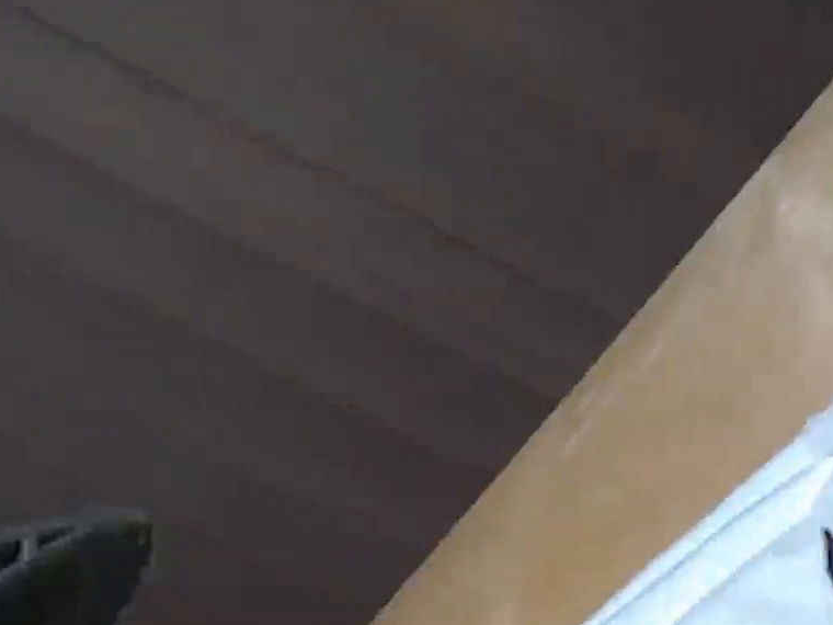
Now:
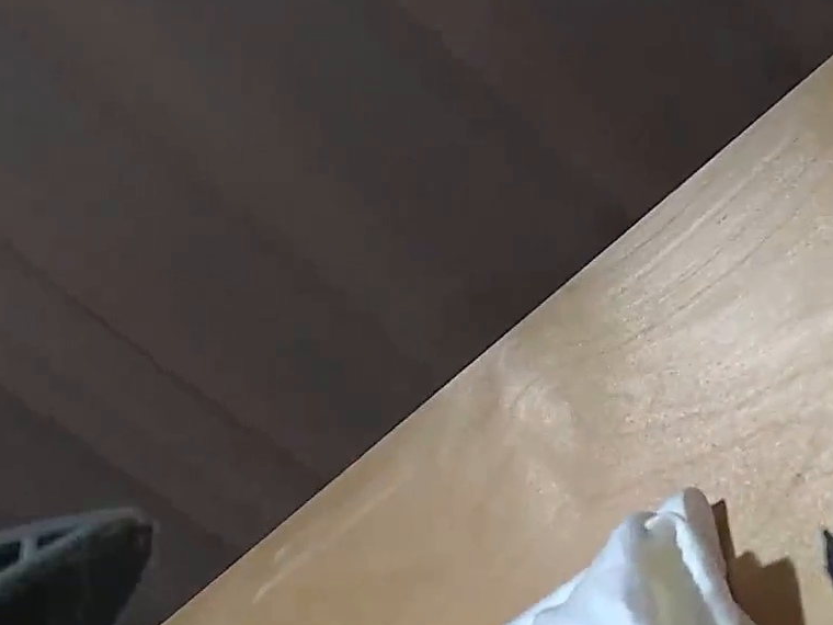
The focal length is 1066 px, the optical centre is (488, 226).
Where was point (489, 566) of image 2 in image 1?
[775, 383]
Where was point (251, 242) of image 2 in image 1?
[530, 112]
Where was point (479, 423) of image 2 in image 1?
[757, 244]
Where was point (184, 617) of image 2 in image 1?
[509, 471]
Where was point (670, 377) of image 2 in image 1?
out of view
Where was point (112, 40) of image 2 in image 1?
out of view
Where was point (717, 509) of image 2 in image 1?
out of view
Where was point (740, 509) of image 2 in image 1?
out of view
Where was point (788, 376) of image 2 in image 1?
out of view
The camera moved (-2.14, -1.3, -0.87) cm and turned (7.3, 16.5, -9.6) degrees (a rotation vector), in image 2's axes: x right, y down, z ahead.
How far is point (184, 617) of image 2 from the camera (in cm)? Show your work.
Same point in image 1: (509, 471)
Lens distortion: too large to triangulate
Depth ≈ 57.1 cm
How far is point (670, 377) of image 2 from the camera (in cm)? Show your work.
Same point in image 1: out of view, so can't triangulate
Depth ≈ 36.6 cm
